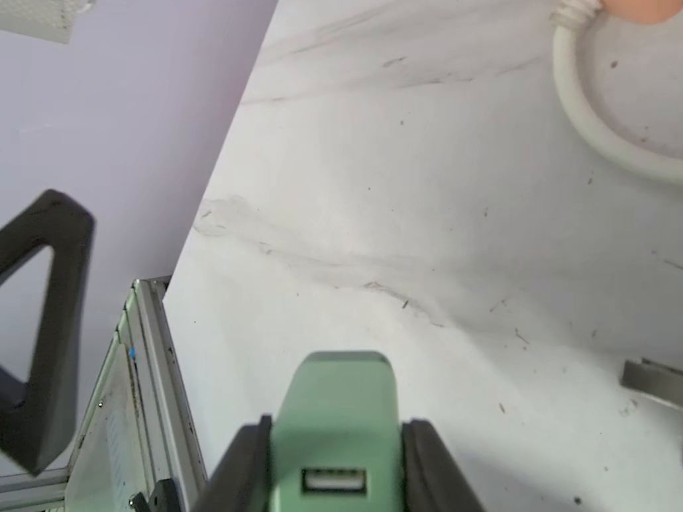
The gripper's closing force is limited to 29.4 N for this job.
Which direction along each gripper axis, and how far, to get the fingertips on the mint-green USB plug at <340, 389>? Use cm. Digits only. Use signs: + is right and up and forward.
(+0.1, +0.9, +0.6)
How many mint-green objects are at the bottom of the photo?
There is one mint-green object at the bottom.
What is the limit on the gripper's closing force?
The closing force is limited to 29.4 N.
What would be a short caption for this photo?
Gripper above a scuffed white surface
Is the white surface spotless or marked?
Marked with specks and scuffs
